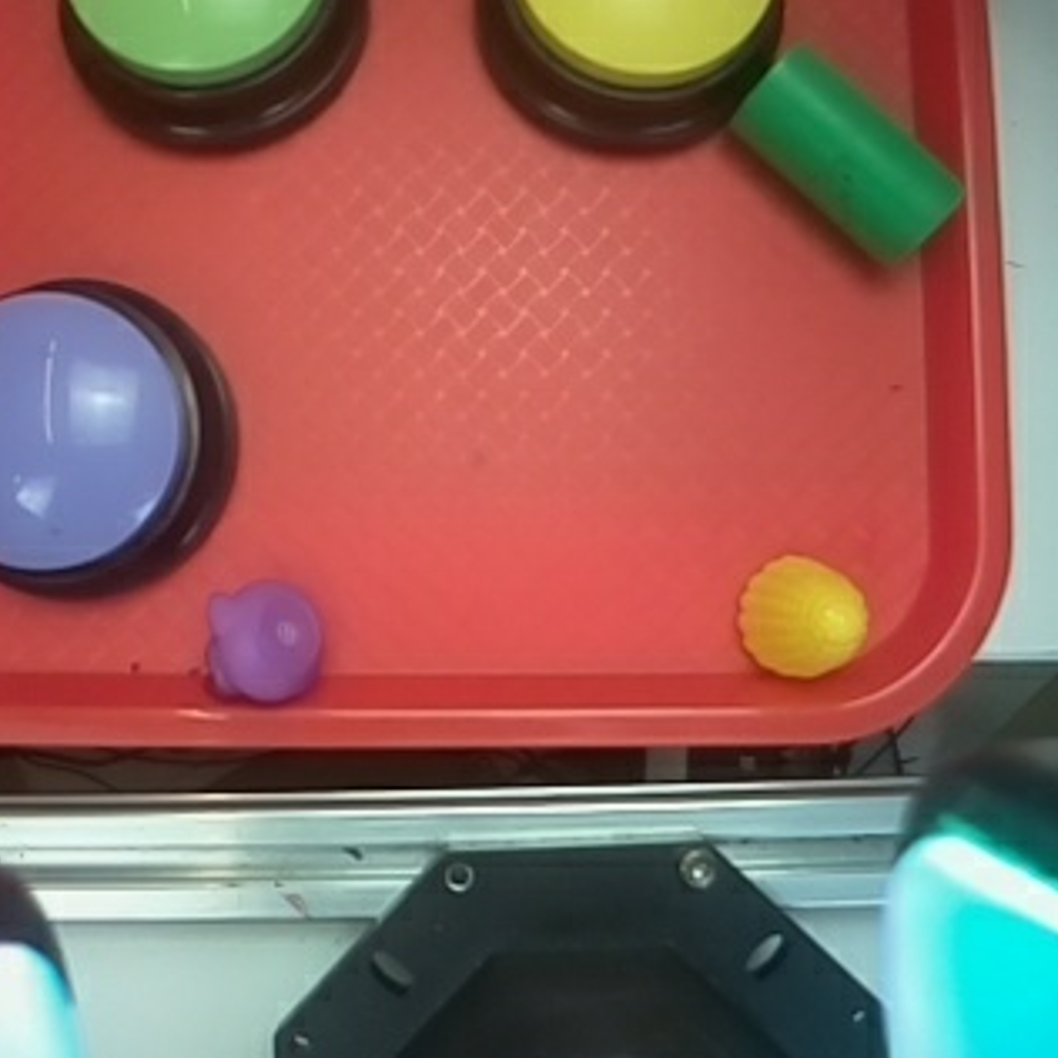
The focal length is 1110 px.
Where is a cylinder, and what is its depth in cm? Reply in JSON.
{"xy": [848, 155], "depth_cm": 28.7}
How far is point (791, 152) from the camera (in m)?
0.292
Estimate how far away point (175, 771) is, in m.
0.299
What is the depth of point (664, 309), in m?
0.311
